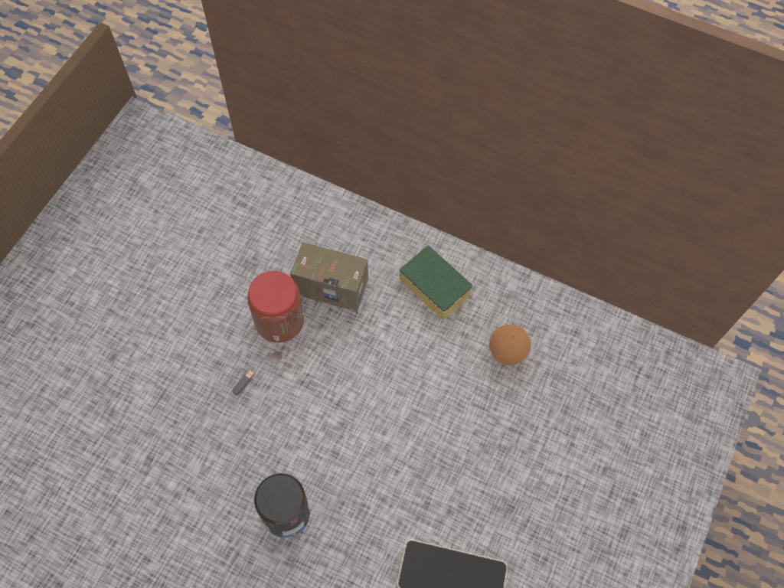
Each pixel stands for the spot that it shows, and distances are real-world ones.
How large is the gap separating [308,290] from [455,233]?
2.433 feet

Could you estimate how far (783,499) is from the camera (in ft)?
6.98

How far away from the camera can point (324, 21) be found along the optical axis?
67.09 inches

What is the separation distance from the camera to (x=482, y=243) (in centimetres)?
213.4

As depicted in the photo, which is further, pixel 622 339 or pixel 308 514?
pixel 622 339

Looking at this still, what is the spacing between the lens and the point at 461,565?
52.17 inches

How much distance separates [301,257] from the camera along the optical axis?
4.818 ft

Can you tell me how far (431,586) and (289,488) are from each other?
0.863 ft

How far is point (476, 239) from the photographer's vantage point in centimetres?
213.2

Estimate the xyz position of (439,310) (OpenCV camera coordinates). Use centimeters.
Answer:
(8.0, 2.8, 149.1)

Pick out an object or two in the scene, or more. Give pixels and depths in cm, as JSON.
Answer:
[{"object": "can", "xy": [282, 504], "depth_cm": 125.9}, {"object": "sponge", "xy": [435, 282], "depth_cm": 149.8}]

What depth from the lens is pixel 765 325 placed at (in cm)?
232.7

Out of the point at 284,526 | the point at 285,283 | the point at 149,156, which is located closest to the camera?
the point at 284,526

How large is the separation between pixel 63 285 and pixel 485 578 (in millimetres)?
864

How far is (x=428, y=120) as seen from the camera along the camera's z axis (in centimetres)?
181.9

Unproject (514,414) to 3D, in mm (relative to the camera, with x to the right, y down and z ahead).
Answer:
(200, 198, 1439)

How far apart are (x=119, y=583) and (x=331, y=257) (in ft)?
1.98

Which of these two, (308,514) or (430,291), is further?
(430,291)
